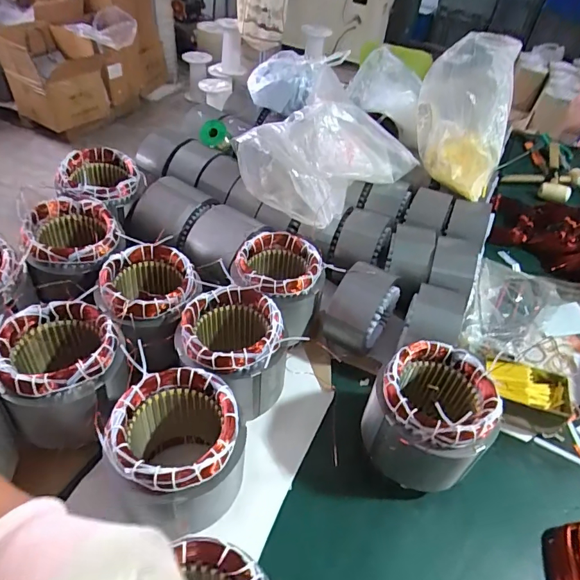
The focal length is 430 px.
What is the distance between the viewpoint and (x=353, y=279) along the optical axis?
717mm

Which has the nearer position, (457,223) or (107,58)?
(457,223)

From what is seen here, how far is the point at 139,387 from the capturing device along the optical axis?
499 mm

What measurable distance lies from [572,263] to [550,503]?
1.824 feet

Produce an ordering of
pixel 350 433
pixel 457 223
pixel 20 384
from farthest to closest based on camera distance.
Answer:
pixel 457 223 > pixel 350 433 > pixel 20 384

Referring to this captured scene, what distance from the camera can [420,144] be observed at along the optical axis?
101.2 centimetres

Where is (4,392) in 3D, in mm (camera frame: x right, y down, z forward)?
(-336, 121, 504)

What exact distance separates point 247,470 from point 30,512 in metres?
0.347

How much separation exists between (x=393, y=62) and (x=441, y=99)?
0.256 m

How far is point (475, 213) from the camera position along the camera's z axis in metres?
0.895

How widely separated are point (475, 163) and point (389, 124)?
250mm

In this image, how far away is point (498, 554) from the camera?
1.810 feet

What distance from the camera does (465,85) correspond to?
87.4cm

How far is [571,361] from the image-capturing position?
0.806 metres

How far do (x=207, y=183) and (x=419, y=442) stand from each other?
655mm

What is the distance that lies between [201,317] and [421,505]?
404 millimetres

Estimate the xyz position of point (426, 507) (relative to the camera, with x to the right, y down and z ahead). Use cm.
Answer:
(18.5, 29.6, 58.1)

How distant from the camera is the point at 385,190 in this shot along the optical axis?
37.00 inches

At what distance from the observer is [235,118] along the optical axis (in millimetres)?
1060

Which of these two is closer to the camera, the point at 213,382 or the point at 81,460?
the point at 213,382

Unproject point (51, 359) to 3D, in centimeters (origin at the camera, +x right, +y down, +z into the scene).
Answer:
(-34.4, 10.0, 61.5)

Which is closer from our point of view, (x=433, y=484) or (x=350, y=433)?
(x=433, y=484)

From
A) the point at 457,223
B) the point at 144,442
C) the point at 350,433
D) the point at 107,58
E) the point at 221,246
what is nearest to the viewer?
the point at 144,442
